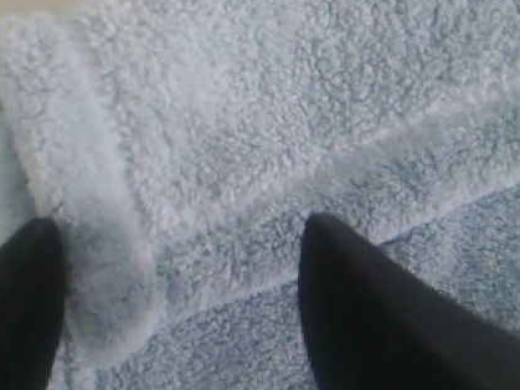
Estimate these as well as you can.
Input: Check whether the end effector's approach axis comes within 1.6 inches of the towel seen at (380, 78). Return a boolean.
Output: False
